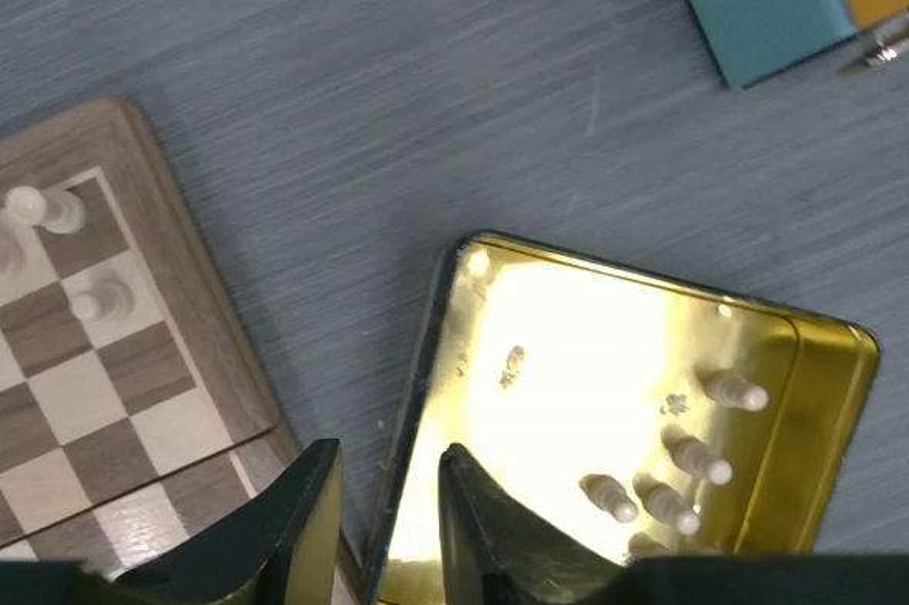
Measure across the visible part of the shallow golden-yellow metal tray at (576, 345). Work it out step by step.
Real size ≈ 17.2 cm
Edge pixels: (398, 434), (813, 540)
Size in the image = √((813 − 398)² + (540 − 434)²) = 428 px
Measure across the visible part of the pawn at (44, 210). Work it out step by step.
Real size ≈ 2.9 cm
Edge pixels: (4, 208), (83, 212)
Size in the image = √((83 − 4)² + (212 − 208)²) = 79 px
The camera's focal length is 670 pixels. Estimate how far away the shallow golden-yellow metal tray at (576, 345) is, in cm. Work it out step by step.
Distance from the camera = focal length × real size / size in the image = 670 × 17.2 / 428 = 26.9 cm
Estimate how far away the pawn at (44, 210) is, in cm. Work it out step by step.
Distance from the camera = focal length × real size / size in the image = 670 × 2.9 / 79 = 24.6 cm
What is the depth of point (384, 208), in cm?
28.6
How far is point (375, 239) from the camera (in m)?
0.29
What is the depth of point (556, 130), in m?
0.28
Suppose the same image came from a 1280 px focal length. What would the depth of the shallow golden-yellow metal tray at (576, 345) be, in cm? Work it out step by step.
Distance from the camera = focal length × real size / size in the image = 1280 × 17.2 / 428 = 51.4 cm
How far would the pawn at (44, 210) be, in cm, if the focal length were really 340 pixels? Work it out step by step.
Distance from the camera = focal length × real size / size in the image = 340 × 2.9 / 79 = 12.5 cm
